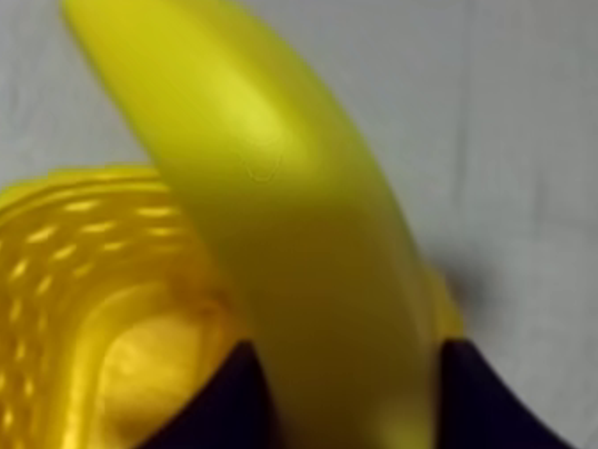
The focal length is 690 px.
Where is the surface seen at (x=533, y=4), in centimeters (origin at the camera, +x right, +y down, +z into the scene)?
(13.9, -13.5, 38.6)

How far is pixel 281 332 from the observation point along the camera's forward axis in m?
0.114

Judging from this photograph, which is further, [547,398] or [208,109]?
[547,398]

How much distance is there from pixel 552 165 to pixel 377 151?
98 millimetres

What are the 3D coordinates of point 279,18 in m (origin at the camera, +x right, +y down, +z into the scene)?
(-0.012, -0.111, 0.363)

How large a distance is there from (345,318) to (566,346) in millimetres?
256

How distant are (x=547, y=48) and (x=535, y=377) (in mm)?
191

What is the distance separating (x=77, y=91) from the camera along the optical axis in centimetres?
34.0

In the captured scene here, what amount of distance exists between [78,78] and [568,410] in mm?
303

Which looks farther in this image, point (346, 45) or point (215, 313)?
point (346, 45)

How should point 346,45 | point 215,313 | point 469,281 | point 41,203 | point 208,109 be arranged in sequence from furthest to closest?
1. point 346,45
2. point 469,281
3. point 215,313
4. point 41,203
5. point 208,109

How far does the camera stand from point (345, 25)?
36.6 cm

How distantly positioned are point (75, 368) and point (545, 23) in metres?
0.321

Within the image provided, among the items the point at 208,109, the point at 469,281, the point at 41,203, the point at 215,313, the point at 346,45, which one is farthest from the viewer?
the point at 346,45

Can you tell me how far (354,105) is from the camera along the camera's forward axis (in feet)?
1.158

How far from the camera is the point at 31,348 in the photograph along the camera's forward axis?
0.885ft

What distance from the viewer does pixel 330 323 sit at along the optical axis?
0.112 m

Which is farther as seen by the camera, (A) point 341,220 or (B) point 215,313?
(B) point 215,313

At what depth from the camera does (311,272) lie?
0.110 metres

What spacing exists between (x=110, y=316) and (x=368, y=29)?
0.202 metres

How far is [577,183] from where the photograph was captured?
1.165 feet

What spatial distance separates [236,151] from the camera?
10.6cm

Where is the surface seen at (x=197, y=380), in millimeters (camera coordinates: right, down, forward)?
(-46, 69, 301)
